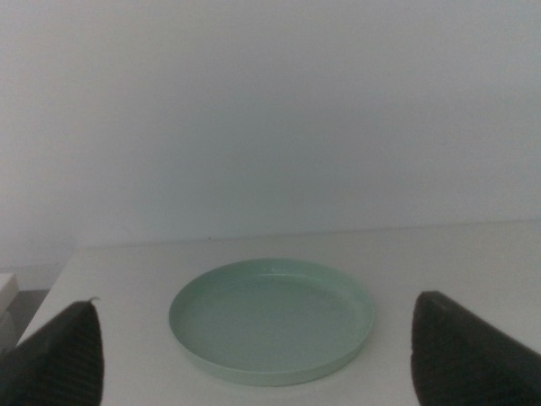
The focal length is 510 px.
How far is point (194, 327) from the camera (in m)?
0.468
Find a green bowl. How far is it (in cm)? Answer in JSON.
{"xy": [273, 319], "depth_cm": 47.3}
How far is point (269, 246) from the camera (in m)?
0.627
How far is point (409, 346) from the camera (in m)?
0.426
